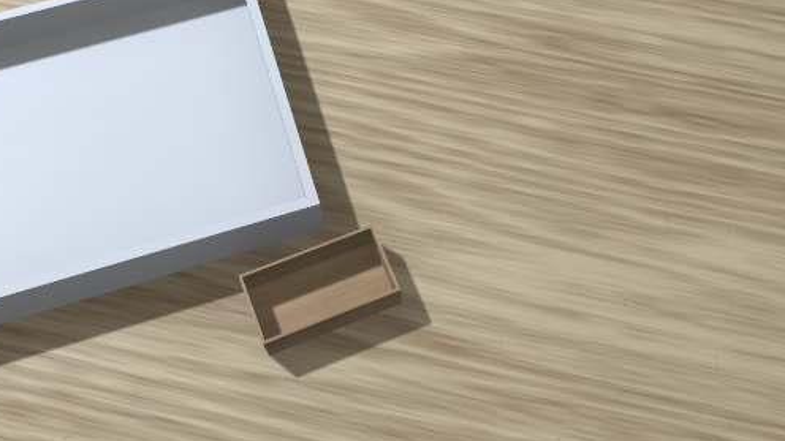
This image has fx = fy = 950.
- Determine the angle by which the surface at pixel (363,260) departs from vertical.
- around 90 deg
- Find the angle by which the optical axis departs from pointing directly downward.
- around 24 deg
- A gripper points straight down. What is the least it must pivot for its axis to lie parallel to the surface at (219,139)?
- around 90 deg
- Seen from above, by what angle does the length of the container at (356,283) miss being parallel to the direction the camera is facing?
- around 72 deg
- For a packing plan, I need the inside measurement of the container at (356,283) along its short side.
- around 0.04 m
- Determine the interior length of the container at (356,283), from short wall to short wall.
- around 0.07 m
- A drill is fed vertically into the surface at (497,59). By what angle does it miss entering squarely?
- around 0 deg
